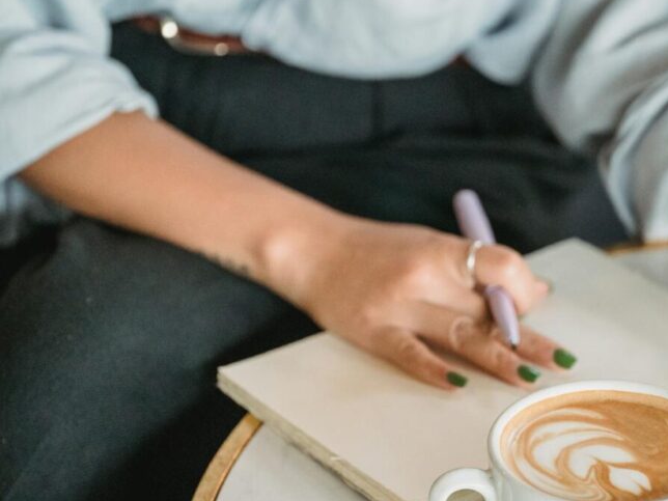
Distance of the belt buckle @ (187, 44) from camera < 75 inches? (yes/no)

yes

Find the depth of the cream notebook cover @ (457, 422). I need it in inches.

approx. 31.7 inches

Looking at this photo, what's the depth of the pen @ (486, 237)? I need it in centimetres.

approx. 99.6 centimetres

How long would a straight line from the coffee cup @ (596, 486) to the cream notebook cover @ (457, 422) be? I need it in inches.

approx. 4.8 inches

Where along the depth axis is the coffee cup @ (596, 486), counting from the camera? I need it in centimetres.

approx. 69.6 centimetres

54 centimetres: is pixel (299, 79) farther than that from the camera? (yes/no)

yes

